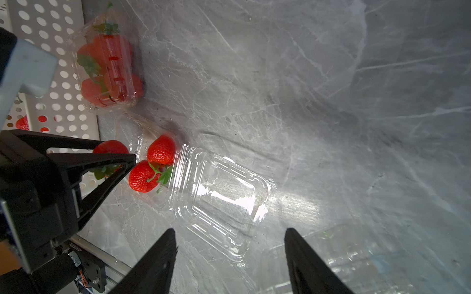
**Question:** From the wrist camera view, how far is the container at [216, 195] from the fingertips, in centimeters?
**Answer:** Around 11.8 centimeters to the container at [216, 195].

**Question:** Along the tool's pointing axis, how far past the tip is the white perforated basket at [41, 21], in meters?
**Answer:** Around 0.197 meters forward.

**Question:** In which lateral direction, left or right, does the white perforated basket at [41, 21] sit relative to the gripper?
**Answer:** The answer is left.

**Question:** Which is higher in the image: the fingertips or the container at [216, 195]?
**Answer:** In the image, the container at [216, 195] appears higher than the fingertips.

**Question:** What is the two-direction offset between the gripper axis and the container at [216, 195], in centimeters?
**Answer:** It's 1.9 centimeters left and 6.2 centimeters down.

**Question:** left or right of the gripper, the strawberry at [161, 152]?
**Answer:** I'd say left.

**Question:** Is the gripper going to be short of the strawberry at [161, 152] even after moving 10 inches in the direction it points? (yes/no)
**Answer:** no

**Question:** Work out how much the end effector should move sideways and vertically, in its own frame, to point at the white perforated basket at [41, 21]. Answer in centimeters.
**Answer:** It's 25.3 centimeters left and 12.5 centimeters up.

